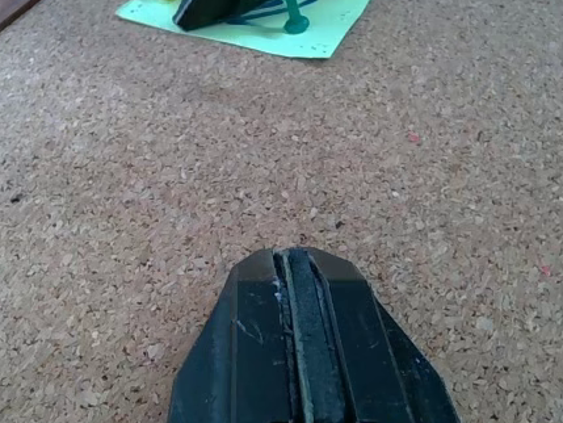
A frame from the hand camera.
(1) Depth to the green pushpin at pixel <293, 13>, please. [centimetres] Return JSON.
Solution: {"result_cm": 17.1}
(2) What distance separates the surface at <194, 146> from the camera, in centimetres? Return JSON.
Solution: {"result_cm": 13.7}
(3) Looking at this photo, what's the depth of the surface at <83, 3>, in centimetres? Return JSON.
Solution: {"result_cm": 18.6}
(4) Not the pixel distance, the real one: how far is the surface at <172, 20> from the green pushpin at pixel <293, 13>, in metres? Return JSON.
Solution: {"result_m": 0.040}
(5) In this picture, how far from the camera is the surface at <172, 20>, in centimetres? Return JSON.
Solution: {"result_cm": 17.1}
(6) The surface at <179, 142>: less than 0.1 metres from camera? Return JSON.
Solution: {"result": false}
